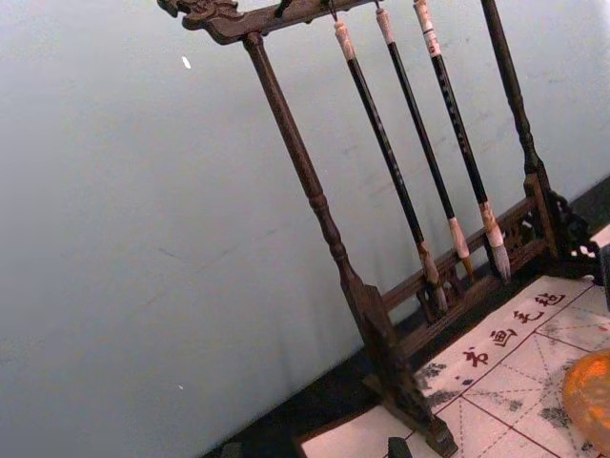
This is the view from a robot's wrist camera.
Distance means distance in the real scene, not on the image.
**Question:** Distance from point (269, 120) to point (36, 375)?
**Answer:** roughly 308 mm

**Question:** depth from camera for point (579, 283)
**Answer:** roughly 281 mm

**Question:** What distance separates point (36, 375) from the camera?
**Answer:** roughly 326 mm

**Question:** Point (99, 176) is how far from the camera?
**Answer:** roughly 317 mm

